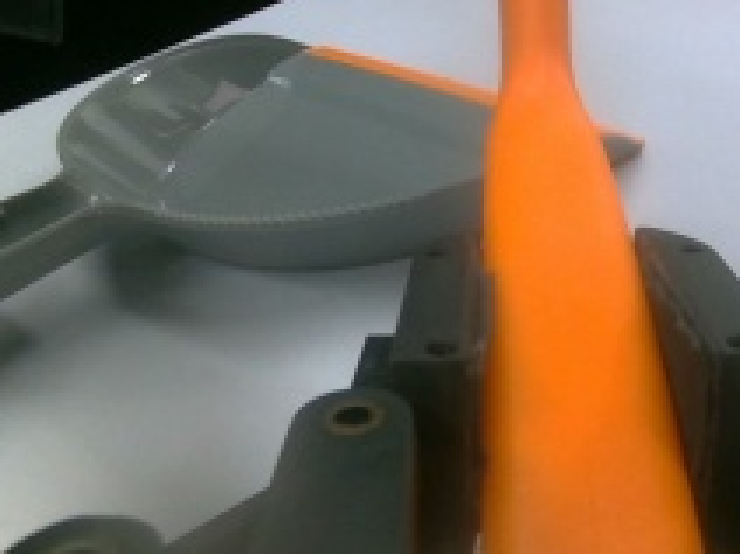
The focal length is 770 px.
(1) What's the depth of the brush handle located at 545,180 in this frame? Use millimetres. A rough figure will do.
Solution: 106 mm.
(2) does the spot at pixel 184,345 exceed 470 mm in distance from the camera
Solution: No.
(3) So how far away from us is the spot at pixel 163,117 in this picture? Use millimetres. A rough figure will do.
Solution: 305 mm.
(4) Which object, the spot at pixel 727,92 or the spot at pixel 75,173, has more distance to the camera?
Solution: The spot at pixel 727,92.
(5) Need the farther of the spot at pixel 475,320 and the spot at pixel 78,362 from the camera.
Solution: The spot at pixel 78,362.
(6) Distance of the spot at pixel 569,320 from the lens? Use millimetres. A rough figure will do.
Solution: 87 mm.
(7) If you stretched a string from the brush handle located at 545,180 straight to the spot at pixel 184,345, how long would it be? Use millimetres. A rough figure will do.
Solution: 140 mm.
